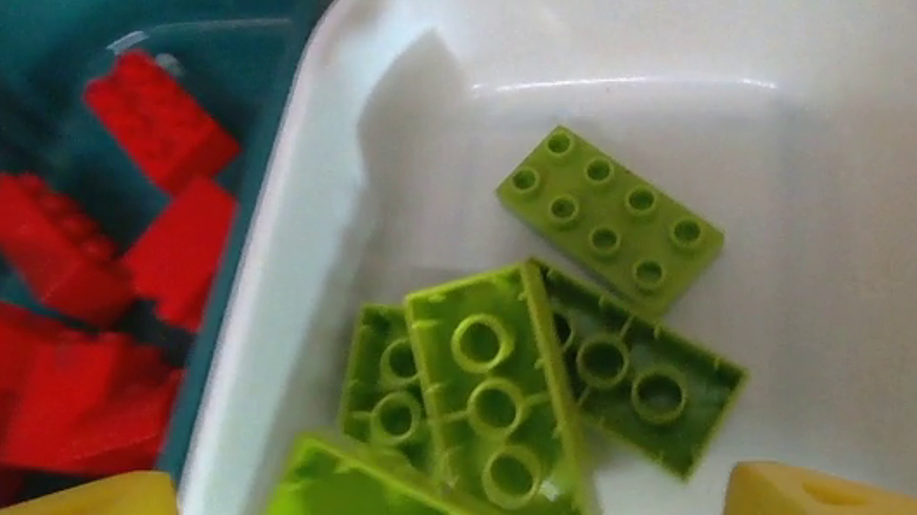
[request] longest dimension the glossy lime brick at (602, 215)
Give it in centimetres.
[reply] Around 6.3 cm.
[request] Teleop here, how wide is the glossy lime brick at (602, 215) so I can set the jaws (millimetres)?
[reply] Around 32 mm.
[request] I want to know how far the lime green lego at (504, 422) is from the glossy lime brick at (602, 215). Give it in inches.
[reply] Around 2.9 in.
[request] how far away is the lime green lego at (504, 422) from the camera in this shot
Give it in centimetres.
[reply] Around 16.4 cm.
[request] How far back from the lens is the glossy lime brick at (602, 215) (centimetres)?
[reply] Around 20.2 cm.
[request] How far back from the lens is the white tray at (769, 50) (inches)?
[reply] Around 7.9 in.
